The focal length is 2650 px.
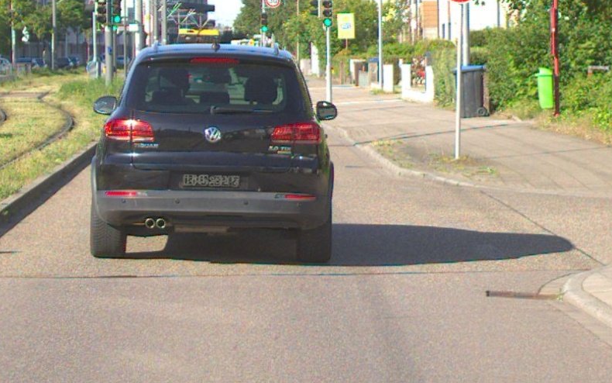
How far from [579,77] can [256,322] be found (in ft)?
102

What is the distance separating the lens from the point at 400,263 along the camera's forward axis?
20.5m

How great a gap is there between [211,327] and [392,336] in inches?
41.9

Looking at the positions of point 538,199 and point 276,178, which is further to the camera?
point 538,199

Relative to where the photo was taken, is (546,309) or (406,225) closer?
(546,309)

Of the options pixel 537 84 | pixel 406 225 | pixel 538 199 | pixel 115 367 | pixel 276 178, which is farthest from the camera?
pixel 537 84

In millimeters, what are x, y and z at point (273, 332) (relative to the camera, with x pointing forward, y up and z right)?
(15318, -802, -191)

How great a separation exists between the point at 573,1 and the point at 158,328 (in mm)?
38293

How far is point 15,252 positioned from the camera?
20.8 meters

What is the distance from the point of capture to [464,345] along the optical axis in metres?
14.9

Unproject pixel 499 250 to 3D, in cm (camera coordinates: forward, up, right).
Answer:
(2205, -48, 160)

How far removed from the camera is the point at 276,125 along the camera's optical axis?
19249mm

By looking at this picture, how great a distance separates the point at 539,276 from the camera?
19821 millimetres

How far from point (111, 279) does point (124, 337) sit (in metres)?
4.10

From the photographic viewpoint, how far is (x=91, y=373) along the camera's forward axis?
13.1 meters

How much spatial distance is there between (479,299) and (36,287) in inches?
117

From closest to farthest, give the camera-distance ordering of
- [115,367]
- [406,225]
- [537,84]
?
[115,367] < [406,225] < [537,84]

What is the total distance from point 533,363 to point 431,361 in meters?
0.54

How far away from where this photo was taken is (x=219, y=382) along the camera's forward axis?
1292 cm

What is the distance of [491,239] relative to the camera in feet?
76.6

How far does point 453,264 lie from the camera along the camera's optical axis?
2065 cm

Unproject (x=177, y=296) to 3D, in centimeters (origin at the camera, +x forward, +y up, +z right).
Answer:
(1754, -69, -85)
